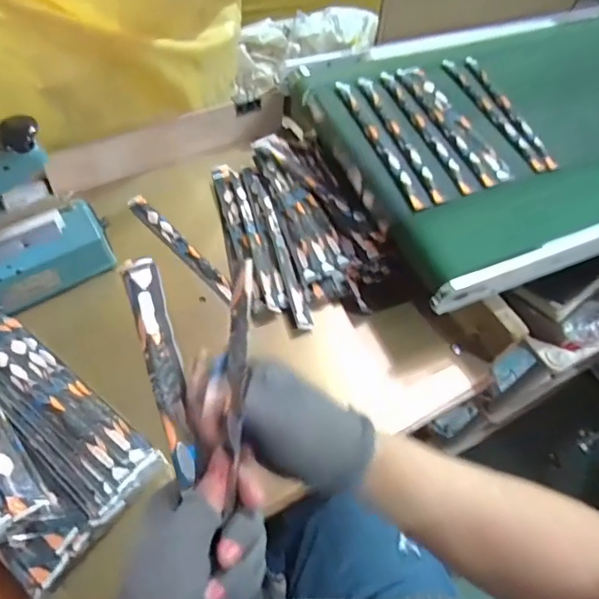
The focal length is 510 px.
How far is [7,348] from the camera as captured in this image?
530 mm

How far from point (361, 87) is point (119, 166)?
1.166ft

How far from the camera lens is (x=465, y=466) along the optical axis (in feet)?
1.111

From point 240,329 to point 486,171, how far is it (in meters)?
0.470

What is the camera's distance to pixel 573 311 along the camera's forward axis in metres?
0.678

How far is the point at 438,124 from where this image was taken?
67.4 cm

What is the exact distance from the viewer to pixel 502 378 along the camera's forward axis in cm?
87.2

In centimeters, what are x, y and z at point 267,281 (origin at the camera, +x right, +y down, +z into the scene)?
(-4.0, -2.3, 63.4)

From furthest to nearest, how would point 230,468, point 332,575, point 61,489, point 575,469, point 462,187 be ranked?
point 575,469 → point 462,187 → point 332,575 → point 61,489 → point 230,468

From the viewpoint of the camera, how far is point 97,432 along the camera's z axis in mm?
488

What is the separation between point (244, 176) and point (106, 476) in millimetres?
432

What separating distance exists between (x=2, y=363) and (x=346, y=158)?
453 millimetres

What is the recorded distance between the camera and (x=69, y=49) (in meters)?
0.547

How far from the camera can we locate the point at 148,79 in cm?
63.0

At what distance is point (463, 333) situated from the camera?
0.636 metres

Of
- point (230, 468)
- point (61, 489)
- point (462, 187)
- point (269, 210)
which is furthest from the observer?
point (269, 210)

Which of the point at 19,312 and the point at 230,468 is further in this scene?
the point at 19,312

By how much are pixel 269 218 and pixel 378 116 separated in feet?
0.642

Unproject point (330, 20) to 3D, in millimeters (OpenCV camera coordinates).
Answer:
(68, -610, 1091)

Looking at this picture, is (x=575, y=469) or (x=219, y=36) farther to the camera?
(x=575, y=469)

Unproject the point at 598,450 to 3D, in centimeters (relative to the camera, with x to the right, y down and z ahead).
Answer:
(63.6, 31.9, 112.9)

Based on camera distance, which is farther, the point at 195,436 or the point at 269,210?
the point at 269,210

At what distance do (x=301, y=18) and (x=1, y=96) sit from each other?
0.678 m
